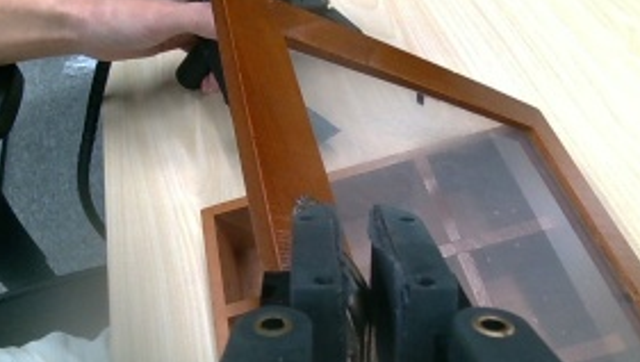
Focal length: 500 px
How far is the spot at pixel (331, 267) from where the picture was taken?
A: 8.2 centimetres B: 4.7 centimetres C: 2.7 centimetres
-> A
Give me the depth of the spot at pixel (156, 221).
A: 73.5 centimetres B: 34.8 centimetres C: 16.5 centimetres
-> B
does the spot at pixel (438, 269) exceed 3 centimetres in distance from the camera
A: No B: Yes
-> B
